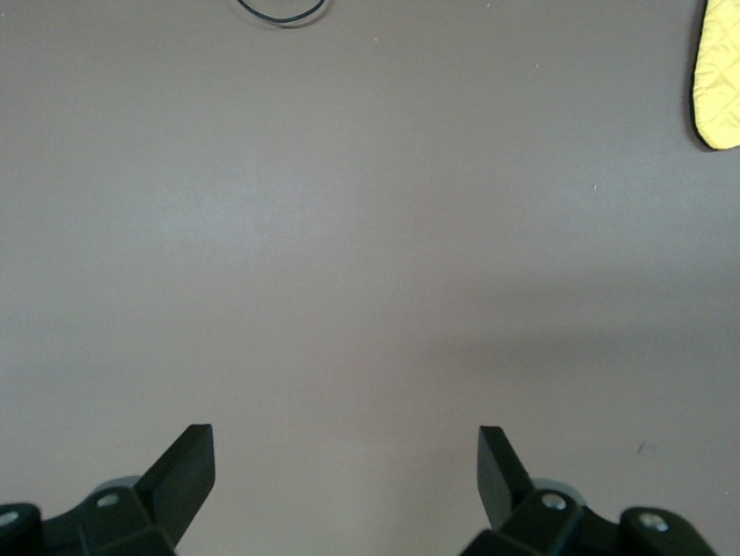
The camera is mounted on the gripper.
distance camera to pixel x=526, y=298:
62.0 cm
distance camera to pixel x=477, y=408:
63.2 cm
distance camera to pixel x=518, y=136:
60.6 cm
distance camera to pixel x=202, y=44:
61.3 cm
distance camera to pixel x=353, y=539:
65.3 cm
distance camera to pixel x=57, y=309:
64.7 cm
